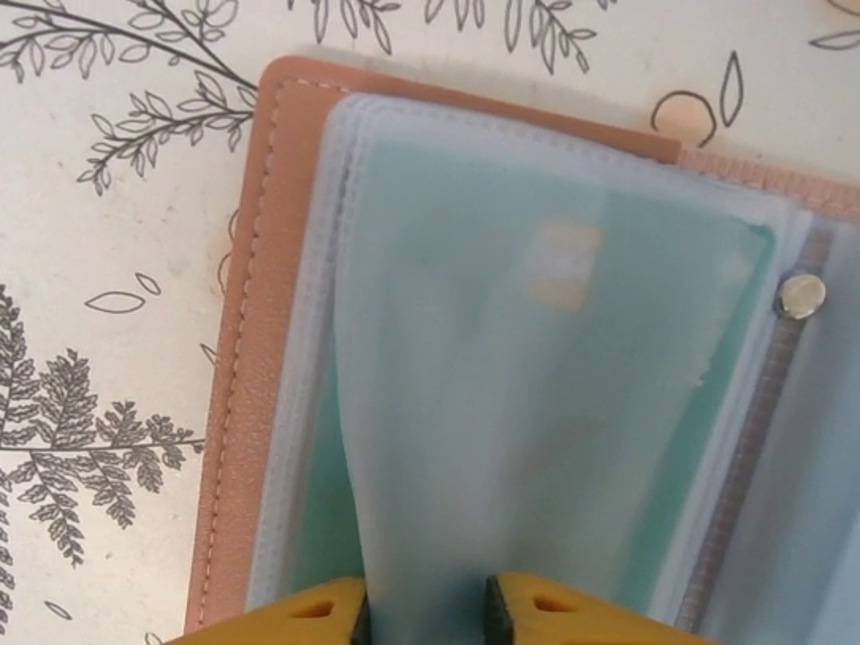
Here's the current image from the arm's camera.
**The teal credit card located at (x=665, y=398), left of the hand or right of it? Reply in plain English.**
The side of the gripper that the teal credit card located at (x=665, y=398) is on is the right.

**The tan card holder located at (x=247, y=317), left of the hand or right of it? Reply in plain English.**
The side of the gripper that the tan card holder located at (x=247, y=317) is on is the left.

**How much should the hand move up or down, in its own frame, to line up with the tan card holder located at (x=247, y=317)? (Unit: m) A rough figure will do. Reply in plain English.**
The TCP, moving up or down in gripper coordinates to center on the tan card holder located at (x=247, y=317), needs to go 0.04 m up.

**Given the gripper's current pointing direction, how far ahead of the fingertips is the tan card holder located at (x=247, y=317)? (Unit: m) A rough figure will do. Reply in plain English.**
Along the tool axis, the tan card holder located at (x=247, y=317) sits beyond the tool tip by 0.02 m.

